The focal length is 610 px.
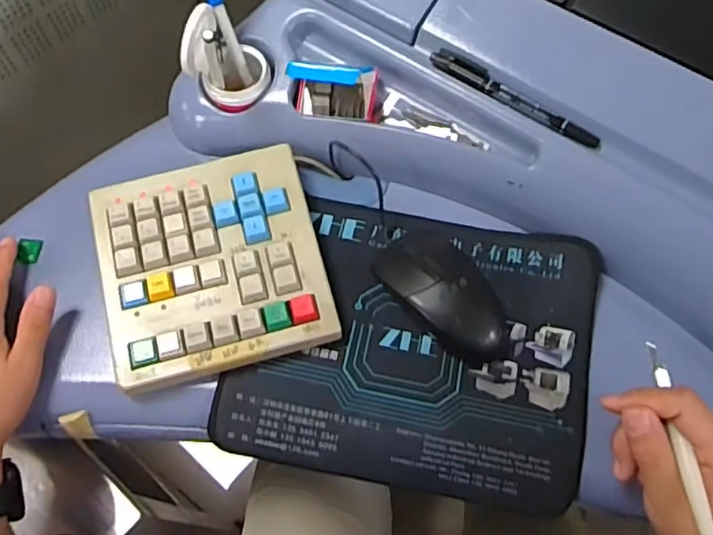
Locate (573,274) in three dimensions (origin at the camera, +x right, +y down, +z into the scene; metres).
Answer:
(0.162, 0.005, 0.453)

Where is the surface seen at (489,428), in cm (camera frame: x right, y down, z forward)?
(9.1, 11.0, 41.7)

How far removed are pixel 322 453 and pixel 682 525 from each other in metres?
0.223

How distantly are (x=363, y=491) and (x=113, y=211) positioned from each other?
1.186 feet

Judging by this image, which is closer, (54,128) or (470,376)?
(470,376)

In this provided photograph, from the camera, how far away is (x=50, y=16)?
2.737 ft

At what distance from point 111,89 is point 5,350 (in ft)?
2.218

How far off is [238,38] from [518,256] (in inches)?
11.21

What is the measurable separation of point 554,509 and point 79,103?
89.0cm

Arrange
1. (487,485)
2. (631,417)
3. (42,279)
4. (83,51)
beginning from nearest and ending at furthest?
(631,417) → (487,485) → (42,279) → (83,51)

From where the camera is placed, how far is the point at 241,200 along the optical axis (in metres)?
0.453

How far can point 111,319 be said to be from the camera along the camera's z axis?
426 millimetres

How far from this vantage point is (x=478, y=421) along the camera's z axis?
1.371 ft

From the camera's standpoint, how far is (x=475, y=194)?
475 mm

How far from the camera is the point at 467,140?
0.462m

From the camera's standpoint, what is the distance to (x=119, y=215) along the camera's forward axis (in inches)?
17.65

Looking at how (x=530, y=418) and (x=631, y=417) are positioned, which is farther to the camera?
(x=530, y=418)

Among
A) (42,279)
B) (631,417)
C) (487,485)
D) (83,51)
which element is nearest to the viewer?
(631,417)

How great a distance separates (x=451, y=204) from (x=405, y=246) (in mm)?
76

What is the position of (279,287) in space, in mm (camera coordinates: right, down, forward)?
(-55, 14, 432)

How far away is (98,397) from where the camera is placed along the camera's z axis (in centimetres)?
44.0

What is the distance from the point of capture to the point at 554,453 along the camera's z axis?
1.353 ft

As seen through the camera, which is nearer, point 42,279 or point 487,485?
point 487,485
